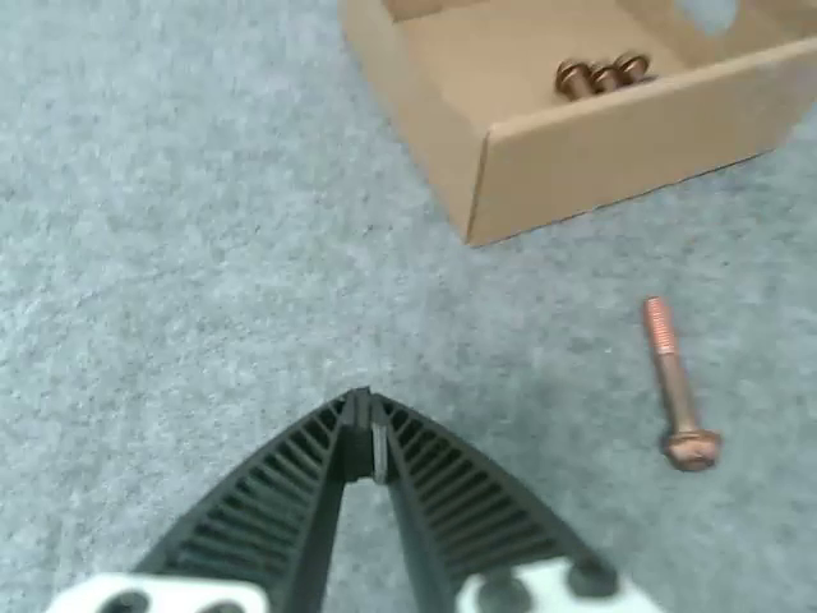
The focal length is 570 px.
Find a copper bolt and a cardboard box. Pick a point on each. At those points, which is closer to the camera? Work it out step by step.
Copper bolt: pixel (691, 446), depth ~ 20.9 cm
Cardboard box: pixel (517, 158), depth ~ 23.1 cm
Compare the depths: 20.9 < 23.1
Closer to the camera: copper bolt
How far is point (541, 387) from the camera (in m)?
0.235
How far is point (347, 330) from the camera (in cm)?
24.6
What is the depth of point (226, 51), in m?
0.345
